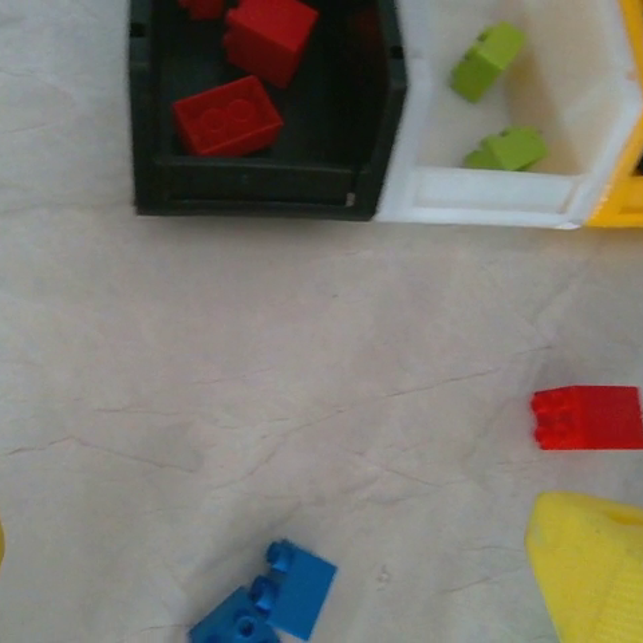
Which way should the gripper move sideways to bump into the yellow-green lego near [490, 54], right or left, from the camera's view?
right
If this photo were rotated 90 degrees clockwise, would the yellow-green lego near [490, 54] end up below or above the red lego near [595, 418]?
above
